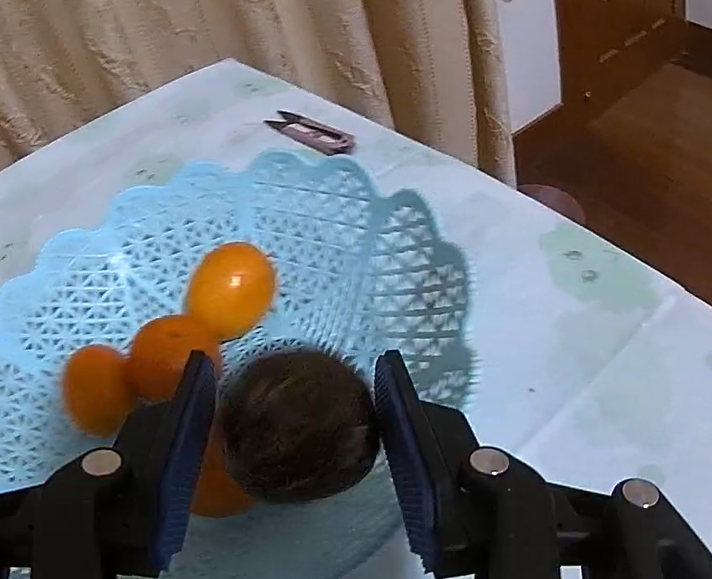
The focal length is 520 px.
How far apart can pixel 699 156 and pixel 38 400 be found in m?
1.772

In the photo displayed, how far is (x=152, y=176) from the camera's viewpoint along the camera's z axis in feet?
1.181

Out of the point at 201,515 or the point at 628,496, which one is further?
the point at 201,515

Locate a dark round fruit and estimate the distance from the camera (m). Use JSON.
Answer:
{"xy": [297, 430], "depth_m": 0.104}

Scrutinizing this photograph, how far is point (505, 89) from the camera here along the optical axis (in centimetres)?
93.2

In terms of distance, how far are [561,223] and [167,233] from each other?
196 mm

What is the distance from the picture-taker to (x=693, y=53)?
172.1 cm

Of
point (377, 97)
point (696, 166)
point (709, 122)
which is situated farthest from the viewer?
point (709, 122)

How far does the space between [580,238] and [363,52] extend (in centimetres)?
67.0

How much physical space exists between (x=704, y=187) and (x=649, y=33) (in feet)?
2.306

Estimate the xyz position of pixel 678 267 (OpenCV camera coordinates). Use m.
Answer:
(0.820, -0.033, 1.118)

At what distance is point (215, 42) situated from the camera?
2.362 feet

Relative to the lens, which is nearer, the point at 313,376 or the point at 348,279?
the point at 313,376

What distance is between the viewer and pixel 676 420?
0.516 feet

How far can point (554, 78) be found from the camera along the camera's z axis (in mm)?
1312

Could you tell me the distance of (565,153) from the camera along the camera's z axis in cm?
149.6

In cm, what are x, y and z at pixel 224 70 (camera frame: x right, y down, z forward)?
(-13.3, -22.5, 48.5)

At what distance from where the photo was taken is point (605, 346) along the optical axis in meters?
0.187
